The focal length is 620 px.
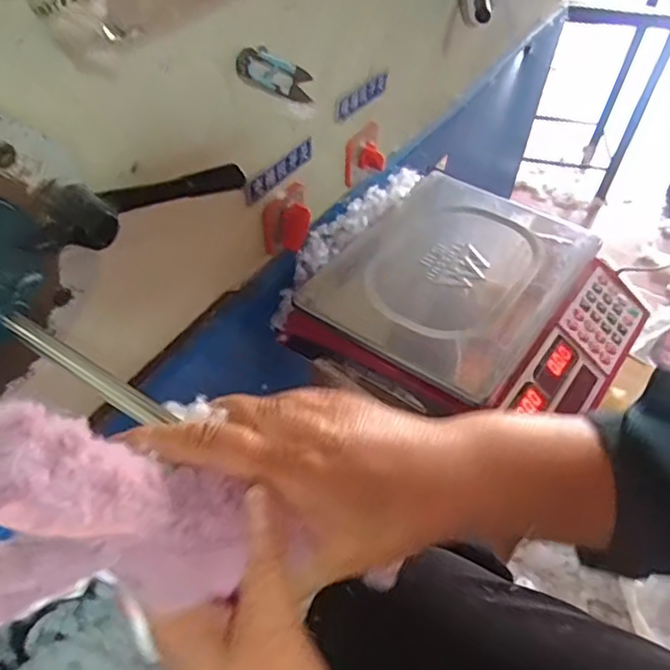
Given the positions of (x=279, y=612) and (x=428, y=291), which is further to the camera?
(x=428, y=291)

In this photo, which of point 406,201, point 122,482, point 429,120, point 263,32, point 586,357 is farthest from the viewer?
point 429,120

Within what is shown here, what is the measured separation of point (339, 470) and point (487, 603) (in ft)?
0.766

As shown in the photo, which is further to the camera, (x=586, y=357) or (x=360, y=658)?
(x=586, y=357)

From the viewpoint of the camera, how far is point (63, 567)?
245 millimetres

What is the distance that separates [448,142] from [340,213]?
105.2 cm

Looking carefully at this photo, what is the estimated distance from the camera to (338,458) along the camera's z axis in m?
0.254

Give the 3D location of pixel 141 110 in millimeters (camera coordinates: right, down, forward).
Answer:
(-133, -154, 423)

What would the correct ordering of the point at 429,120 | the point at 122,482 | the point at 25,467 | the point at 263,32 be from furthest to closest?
the point at 429,120
the point at 263,32
the point at 122,482
the point at 25,467

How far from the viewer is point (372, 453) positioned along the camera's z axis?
26.0 cm

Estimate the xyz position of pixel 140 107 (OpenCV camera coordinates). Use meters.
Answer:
(-0.133, -0.156, 0.421)

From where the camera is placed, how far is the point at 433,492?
0.880 feet

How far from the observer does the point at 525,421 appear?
29.6cm

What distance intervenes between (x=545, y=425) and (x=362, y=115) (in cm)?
51.3

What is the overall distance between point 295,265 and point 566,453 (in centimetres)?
41.9

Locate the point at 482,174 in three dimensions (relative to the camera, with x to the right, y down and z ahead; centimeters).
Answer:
(40.9, -44.6, 171.8)

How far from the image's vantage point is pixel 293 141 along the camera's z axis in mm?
591

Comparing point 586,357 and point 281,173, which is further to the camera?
point 586,357

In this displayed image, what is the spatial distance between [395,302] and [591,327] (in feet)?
0.737

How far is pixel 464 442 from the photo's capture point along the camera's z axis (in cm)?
28.1

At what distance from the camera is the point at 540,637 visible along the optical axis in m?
0.407

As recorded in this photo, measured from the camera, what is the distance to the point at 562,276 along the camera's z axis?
66.9 cm

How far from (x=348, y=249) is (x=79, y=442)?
51.0cm
